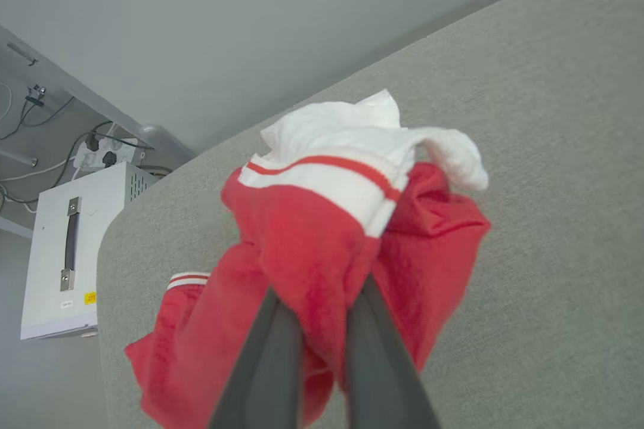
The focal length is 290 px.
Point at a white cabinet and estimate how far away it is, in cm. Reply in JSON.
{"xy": [50, 262], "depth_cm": 58.7}
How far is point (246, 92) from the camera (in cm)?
53.8
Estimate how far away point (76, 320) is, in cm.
53.3
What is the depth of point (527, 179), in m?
0.227
